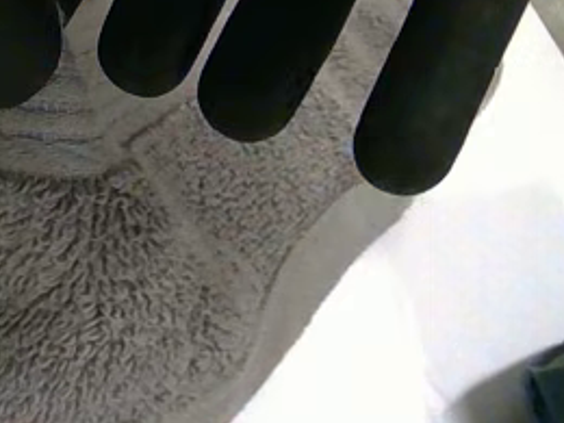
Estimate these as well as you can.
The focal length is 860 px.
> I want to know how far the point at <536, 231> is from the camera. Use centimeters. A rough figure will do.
39 centimeters
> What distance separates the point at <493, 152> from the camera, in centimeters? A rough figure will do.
40 centimeters
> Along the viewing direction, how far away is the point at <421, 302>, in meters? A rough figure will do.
0.28 meters
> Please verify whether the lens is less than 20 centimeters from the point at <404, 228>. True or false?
false
